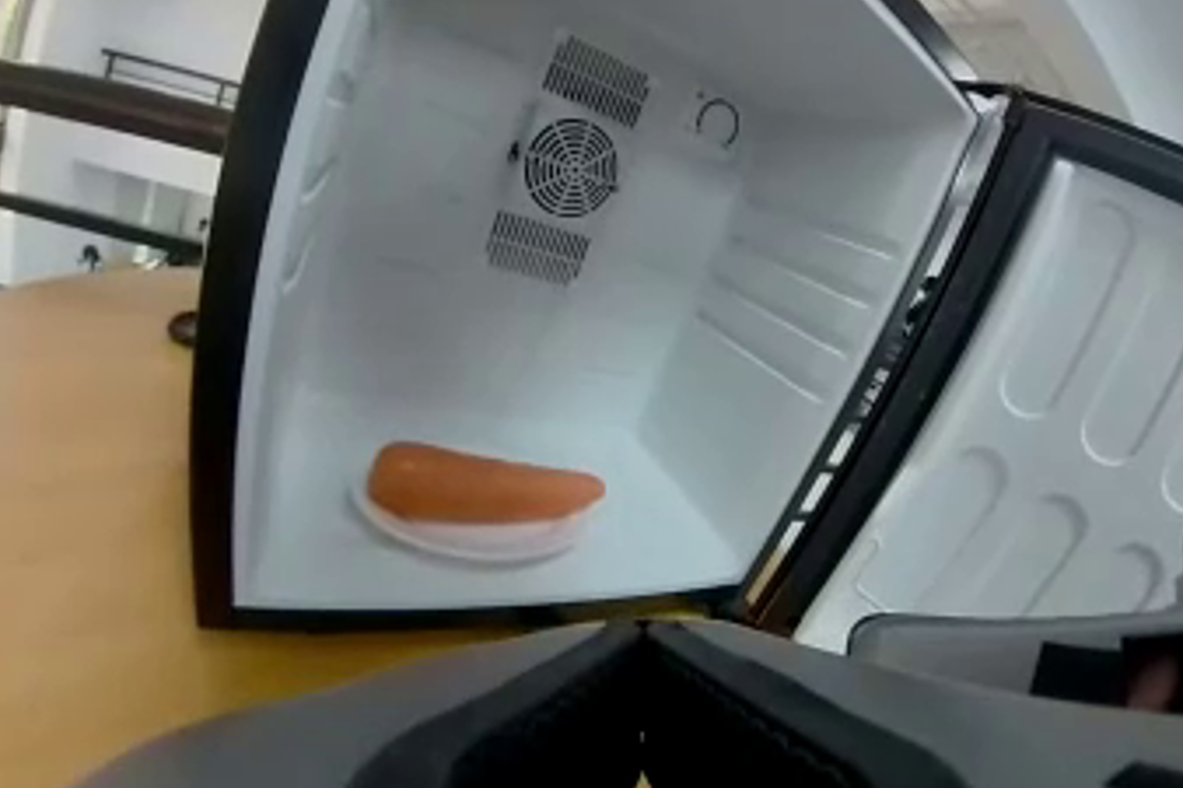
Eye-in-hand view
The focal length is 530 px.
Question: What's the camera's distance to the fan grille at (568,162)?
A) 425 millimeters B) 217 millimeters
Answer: A

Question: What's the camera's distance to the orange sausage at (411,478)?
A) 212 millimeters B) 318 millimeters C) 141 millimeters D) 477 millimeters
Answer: B

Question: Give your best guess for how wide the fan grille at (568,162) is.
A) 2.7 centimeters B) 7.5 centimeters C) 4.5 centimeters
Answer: B

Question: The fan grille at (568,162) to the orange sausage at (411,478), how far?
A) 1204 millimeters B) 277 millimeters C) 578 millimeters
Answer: B

